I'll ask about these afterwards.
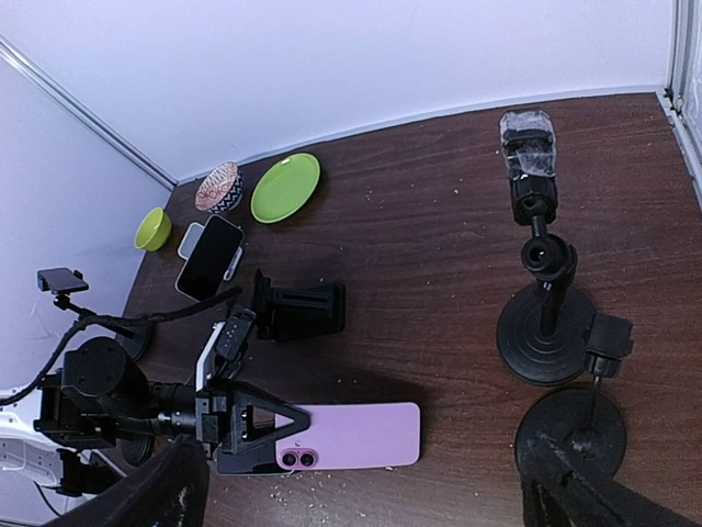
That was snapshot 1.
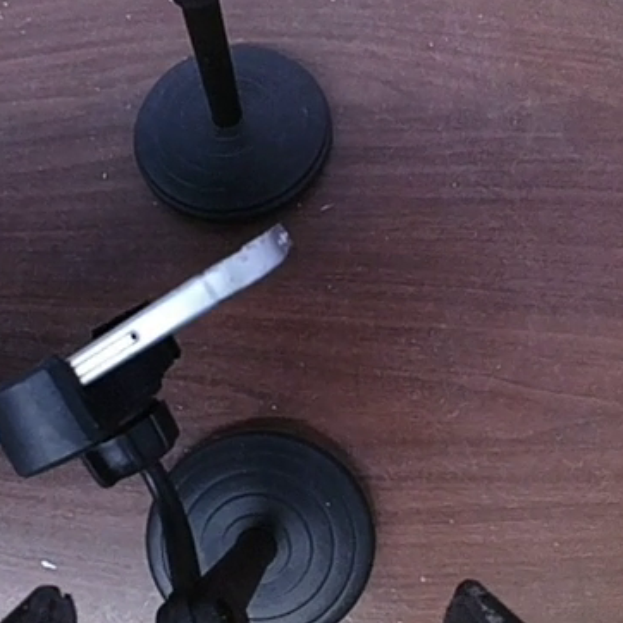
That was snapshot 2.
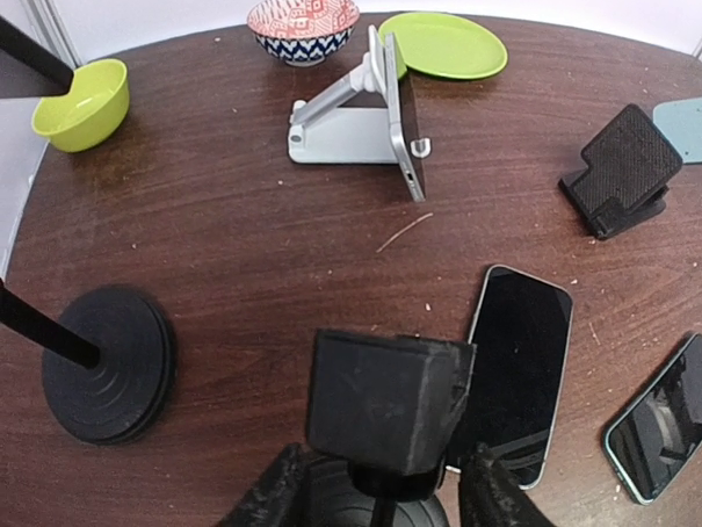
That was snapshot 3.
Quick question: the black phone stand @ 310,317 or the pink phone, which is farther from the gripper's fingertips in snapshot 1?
the black phone stand

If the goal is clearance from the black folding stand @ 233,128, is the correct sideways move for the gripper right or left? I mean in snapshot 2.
right

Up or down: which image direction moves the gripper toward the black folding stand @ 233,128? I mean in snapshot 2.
up

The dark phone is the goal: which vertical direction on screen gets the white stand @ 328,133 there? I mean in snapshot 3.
down

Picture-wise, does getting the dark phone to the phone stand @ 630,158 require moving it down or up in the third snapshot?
up

